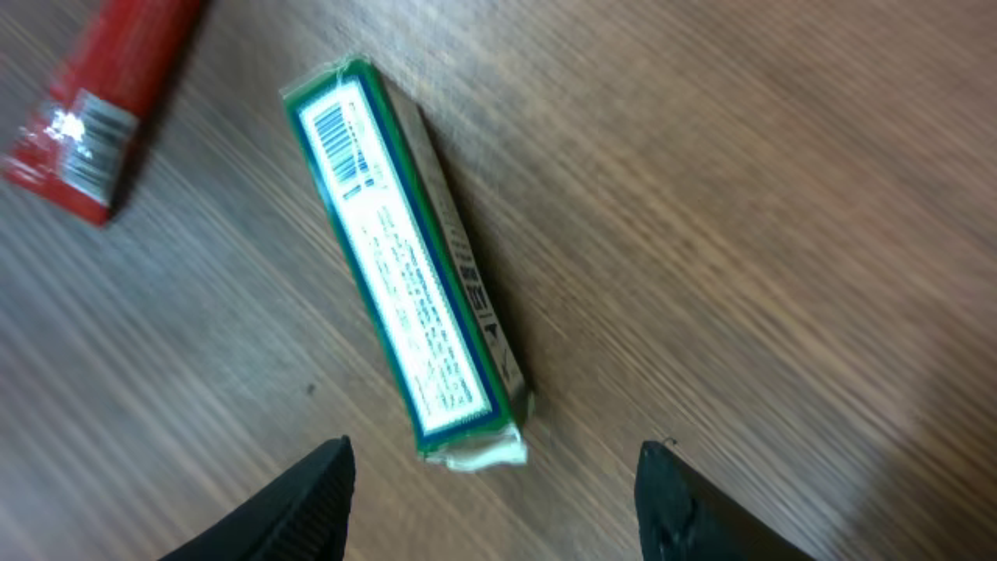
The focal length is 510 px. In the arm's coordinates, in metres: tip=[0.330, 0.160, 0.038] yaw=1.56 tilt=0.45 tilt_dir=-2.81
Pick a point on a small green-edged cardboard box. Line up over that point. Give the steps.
Small green-edged cardboard box: at (359, 127)
Spot straight below the gripper: (507, 432)
Error right in the picture ≈ -0.035 m
Error up in the picture ≈ 0.070 m
Picture right, in the arm's axes = (cos(yaw), sin(yaw)) = (cos(1.56), sin(1.56)) = (0.011, 1.000)
Picture up, in the arm's axes = (-sin(yaw), cos(yaw)) = (-1.000, 0.011)
Move = error right * picture right + error up * picture up = -0.035 * (0.011, 1.000) + 0.070 * (-1.000, 0.011) = (-0.070, -0.034) m
Target = tip + move = (0.330, 0.160) + (-0.070, -0.034) = (0.260, 0.126) m
Length of the move = sqrt((-0.070)^2 + (-0.034)^2) = 0.078 m
Already lined up (within 0.02 m)? 0.078 >= 0.02, so no
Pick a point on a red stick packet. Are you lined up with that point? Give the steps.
Red stick packet: at (64, 162)
Spot straight below the gripper: (507, 432)
Error right in the picture ≈ -0.152 m
Error up in the picture ≈ 0.071 m
Picture right, in the arm's axes = (cos(yaw), sin(yaw)) = (cos(1.56), sin(1.56)) = (0.011, 1.000)
Picture up, in the arm's axes = (-sin(yaw), cos(yaw)) = (-1.000, 0.011)
Move = error right * picture right + error up * picture up = -0.152 * (0.011, 1.000) + 0.071 * (-1.000, 0.011) = (-0.073, -0.151) m
Target = tip + move = (0.330, 0.160) + (-0.073, -0.151) = (0.257, 0.009) m
Length of the move = sqrt((-0.073)^2 + (-0.151)^2) = 0.168 m
Lined up (within 0.02 m)? 0.168 >= 0.02, so no
